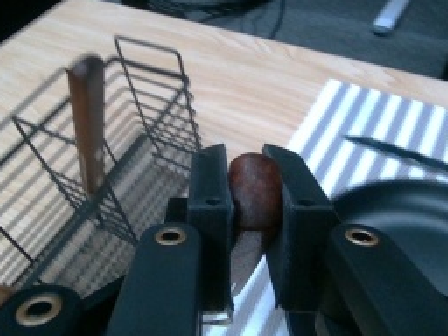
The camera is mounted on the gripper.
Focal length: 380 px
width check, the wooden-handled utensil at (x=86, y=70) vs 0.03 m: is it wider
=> no
